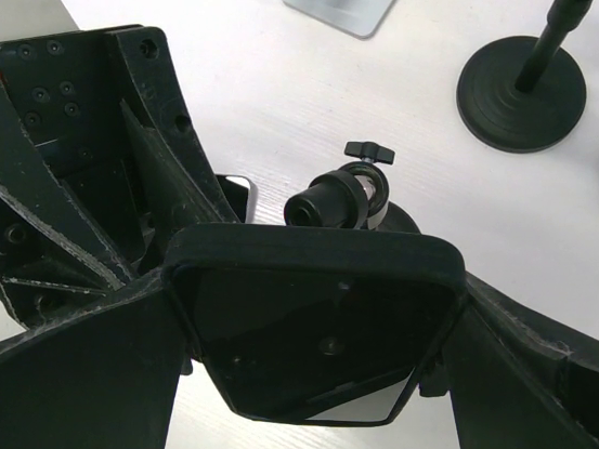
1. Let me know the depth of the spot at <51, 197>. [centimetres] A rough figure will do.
Looks like 15 centimetres.
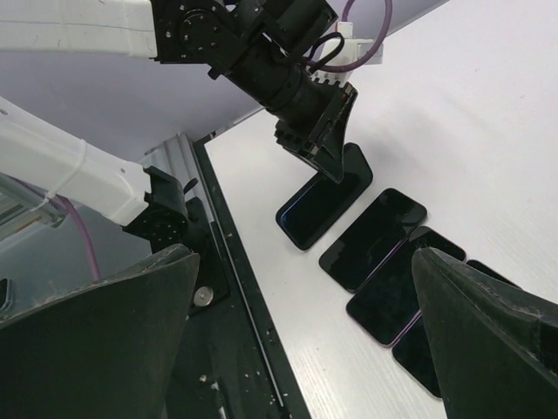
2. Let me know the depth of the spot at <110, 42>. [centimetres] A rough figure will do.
Looks like 32 centimetres.
